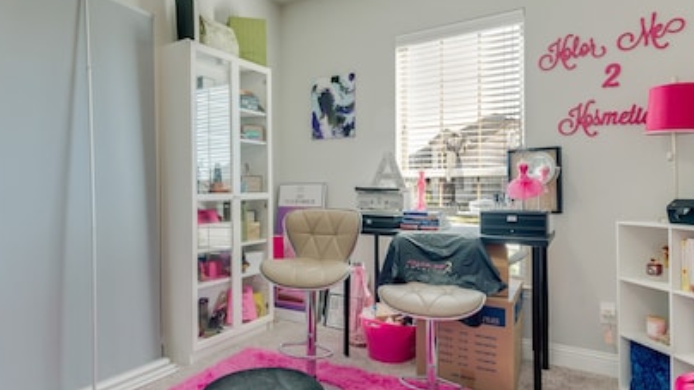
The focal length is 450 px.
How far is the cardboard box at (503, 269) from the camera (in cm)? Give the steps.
Edge pixels: (496, 242), (504, 296)
True size ≈ 30.2 cm
Size in pixels = √((504 − 496)² + (296 − 242)²) = 55 px
Depth = focal length × true size ÷ size in pixels = 450 × 30.2 ÷ 55 = 247.1 cm
